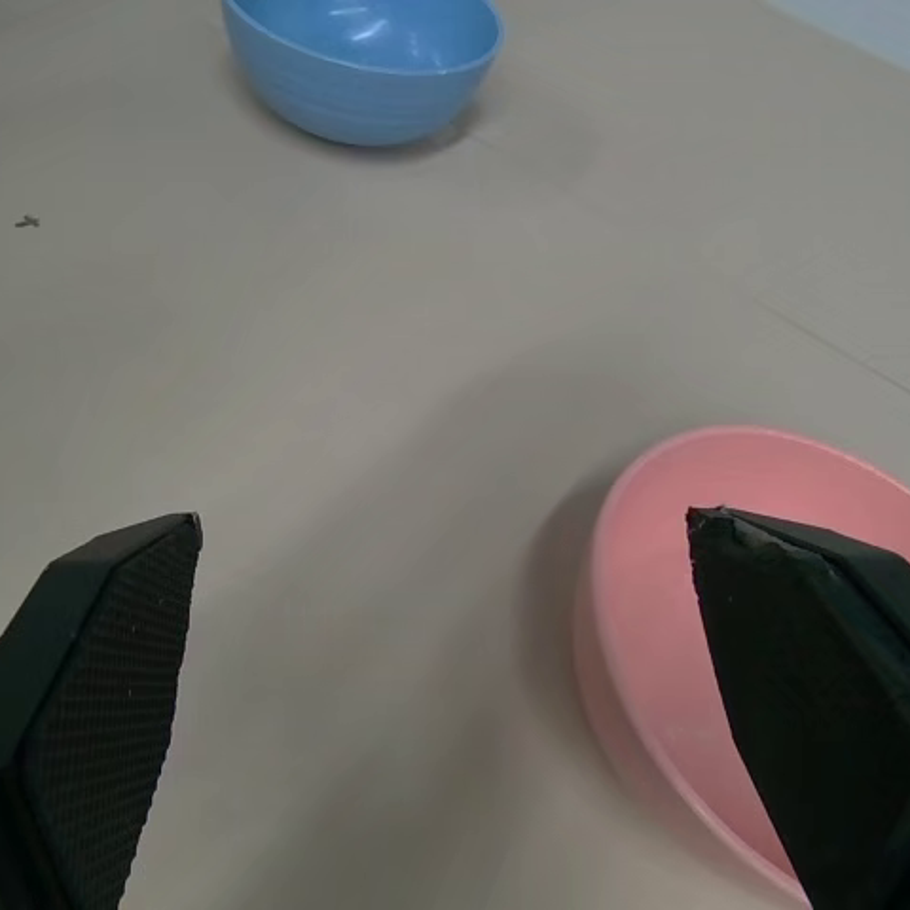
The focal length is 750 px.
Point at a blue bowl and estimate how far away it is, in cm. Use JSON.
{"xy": [385, 95], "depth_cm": 30.6}
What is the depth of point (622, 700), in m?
0.17
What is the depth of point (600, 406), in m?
0.29
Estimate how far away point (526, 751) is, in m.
0.21
